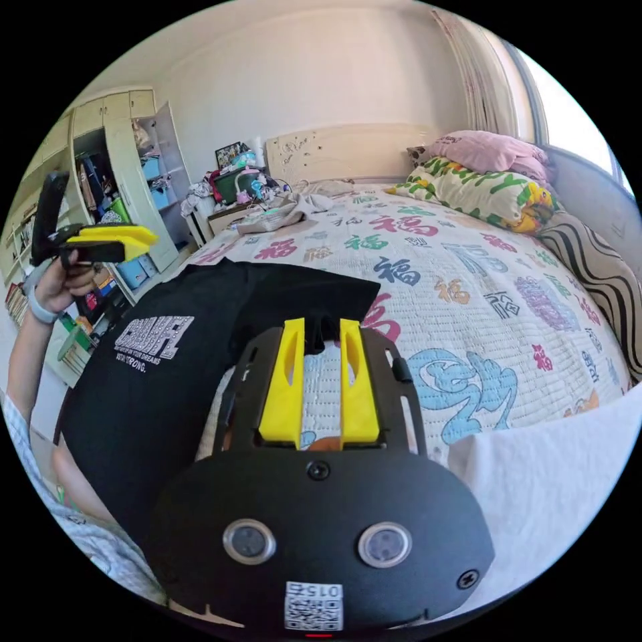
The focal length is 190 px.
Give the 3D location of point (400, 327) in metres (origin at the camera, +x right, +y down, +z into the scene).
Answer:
(0.107, 0.001, 0.245)

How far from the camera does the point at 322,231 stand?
1.765 ft

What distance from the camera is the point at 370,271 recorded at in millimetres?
335

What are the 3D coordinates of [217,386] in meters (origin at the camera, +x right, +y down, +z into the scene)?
(-0.141, 0.081, 0.223)

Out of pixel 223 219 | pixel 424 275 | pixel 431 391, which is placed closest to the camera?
pixel 431 391

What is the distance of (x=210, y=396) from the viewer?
215mm

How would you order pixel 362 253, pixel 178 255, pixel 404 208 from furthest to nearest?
1. pixel 178 255
2. pixel 404 208
3. pixel 362 253

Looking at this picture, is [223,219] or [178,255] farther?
[178,255]

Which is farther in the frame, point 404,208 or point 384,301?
point 404,208

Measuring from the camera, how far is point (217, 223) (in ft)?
4.707

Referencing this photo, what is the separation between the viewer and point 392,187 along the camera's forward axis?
90.8 cm

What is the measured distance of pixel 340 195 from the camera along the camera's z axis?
3.344ft

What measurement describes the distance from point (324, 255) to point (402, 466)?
41.9cm

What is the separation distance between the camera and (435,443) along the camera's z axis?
0.138 metres

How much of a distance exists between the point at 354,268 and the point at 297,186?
53.16 inches

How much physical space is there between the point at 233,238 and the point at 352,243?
0.575 m

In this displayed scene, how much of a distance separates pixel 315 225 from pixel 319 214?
185mm

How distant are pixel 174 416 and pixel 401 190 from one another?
1.293 meters

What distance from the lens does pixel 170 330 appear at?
1.076 feet

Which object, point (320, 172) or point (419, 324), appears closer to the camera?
point (419, 324)

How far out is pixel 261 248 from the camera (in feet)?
1.768

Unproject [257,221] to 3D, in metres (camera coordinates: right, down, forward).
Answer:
(-0.243, -0.399, 0.626)

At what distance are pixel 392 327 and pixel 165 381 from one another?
36.3cm
